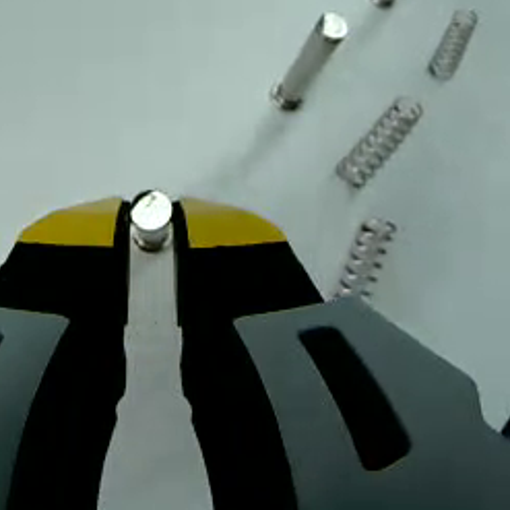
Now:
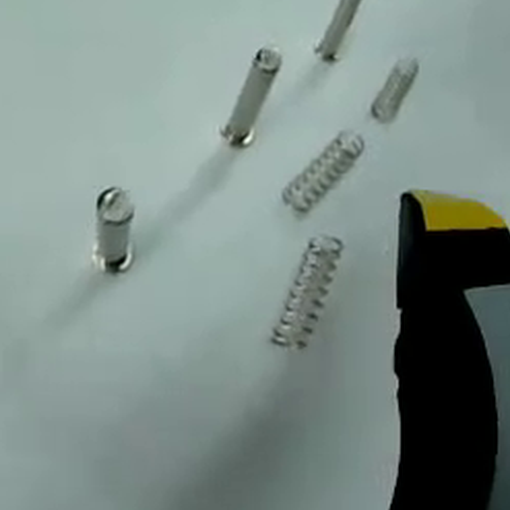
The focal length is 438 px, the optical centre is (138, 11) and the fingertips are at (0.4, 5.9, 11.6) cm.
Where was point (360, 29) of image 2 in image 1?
out of view
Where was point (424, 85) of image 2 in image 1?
[481, 38]
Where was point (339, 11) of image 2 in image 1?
out of view
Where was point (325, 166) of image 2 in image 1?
[381, 136]
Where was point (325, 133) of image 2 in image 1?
[381, 96]
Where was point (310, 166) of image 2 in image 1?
[366, 136]
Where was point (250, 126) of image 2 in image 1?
[304, 91]
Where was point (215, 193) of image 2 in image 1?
[266, 165]
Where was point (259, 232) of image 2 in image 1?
[311, 211]
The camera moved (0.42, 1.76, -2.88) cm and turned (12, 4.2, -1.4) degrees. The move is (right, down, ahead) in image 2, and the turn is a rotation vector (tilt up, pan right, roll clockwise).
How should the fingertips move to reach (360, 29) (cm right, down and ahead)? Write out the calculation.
Same point in image 1: out of view, so can't triangulate
Depth by eye ≈ 28.0 cm
Right of the camera ≈ 15.6 cm
Down from the camera ≈ 1.3 cm
Offset = (right, down, depth) - fingertips = (15.6, 1.3, 28.0) - (0.4, 5.9, 11.6) = (15.2, -4.6, 16.4) cm
Between the fingers? no
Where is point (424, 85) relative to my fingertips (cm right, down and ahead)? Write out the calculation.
Same point in image 1: (481, 38)
Lens distortion: too large to triangulate
Depth by eye ≈ 24.3 cm
Right of the camera ≈ 18.9 cm
Down from the camera ≈ 4.9 cm
Offset = (right, down, depth) - fingertips = (18.9, 4.9, 24.3) - (0.4, 5.9, 11.6) = (18.5, -1.0, 12.7) cm
Between the fingers? no
